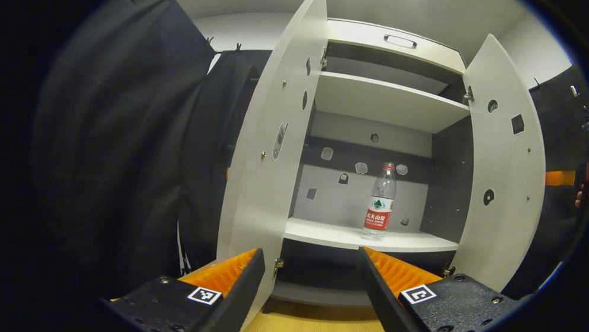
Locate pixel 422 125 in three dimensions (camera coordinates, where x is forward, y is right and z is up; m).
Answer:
(0.582, 0.481, 0.170)

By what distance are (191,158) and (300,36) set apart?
841mm

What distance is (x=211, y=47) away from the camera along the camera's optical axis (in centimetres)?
90.0

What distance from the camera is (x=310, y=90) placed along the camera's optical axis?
36.6 centimetres

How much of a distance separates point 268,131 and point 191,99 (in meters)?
0.89

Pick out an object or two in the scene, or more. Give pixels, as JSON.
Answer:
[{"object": "clear water bottle", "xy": [380, 201]}]

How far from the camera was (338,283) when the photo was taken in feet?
1.53

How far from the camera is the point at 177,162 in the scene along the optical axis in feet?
2.60

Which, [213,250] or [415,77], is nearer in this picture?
[415,77]

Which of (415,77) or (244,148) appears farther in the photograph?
(415,77)

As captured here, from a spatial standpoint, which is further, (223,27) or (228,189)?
(223,27)

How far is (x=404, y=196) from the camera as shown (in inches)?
25.19

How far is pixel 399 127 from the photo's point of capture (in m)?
0.66

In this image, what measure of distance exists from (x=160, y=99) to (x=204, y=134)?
0.32 m

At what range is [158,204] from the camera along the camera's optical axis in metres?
0.68

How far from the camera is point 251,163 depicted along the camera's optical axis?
0.17m

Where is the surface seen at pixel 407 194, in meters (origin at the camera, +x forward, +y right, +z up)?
(0.638, 0.435, -0.130)

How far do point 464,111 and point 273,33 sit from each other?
151.9 centimetres
